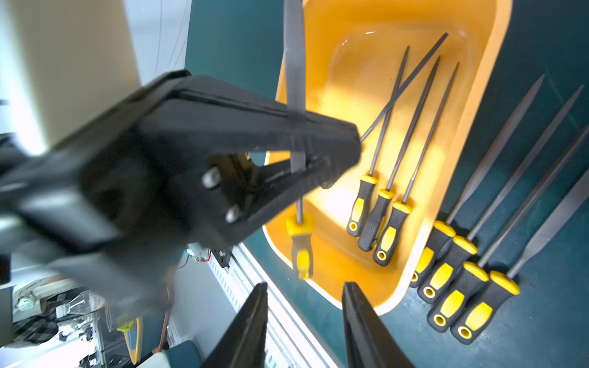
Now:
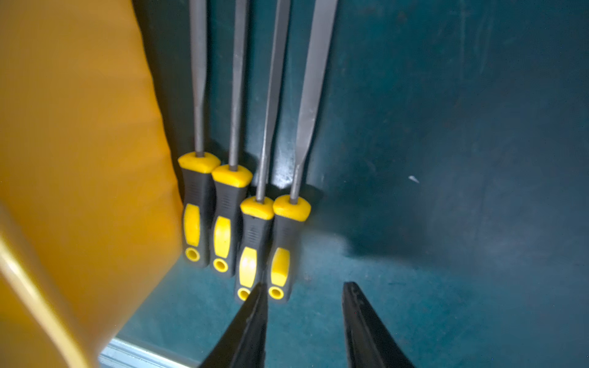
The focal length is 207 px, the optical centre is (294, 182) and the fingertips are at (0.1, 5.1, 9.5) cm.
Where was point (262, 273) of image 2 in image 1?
[460, 313]
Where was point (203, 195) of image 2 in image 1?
[440, 247]
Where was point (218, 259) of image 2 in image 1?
[429, 288]
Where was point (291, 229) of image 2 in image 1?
[500, 295]
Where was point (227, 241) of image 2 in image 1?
[444, 279]
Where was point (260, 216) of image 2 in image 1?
[478, 276]
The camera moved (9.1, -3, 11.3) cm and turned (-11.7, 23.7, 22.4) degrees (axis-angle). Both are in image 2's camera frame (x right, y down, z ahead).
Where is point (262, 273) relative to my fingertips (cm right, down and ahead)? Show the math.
Same point in image 1: (460, 313)
Lens distortion: small
Without the rotation = (460, 313) rotated by (11.7, -23.7, -22.4) degrees = (364, 202)
Parallax in x = 364 − 262 = 102 px
Pixels from centre = 364 − 294 = 70 px
Depth = (focal length × move right − pixels from centre × move ahead) ÷ parallax = (207 × 9.1 − 70 × 11.3) ÷ 102 = (1883.7 − 791) ÷ 102 = 1092.7 ÷ 102 = 10.7 cm
Right of the camera ≈ -1.6 cm
Down from the camera ≈ 4.4 cm
Offset = (right, down, depth) − fingertips = (-1.6, 4.4, 10.7) − (0.1, 5.1, 9.5) = (-1.7, -0.7, 1.2) cm
Between the fingers? maybe
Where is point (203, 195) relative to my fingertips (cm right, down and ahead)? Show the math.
Same point in image 1: (440, 247)
Lens distortion: small
Without the rotation = (440, 247) rotated by (11.7, -23.7, -22.4) degrees = (339, 162)
Parallax in x = 339 − 203 = 136 px
Pixels from centre = 339 − 294 = 45 px
Depth = (focal length × move right − pixels from centre × move ahead) ÷ parallax = (207 × 9.1 − 45 × 11.3) ÷ 136 = (1883.7 − 508.5) ÷ 136 = 1375.2 ÷ 136 = 10.1 cm
Right of the camera = (x − centre x) × depth ÷ focal length = (203 − 294) × 10.1 ÷ 207 = -4.4 cm
Down from the camera = (y − centre y) × depth ÷ focal length = (195 − 182) × 10.1 ÷ 207 = 0.6 cm
Offset = (right, down, depth) − fingertips = (-4.4, 0.6, 10.1) − (0.1, 5.1, 9.5) = (-4.5, -4.5, 0.6) cm
Between the fingers? no
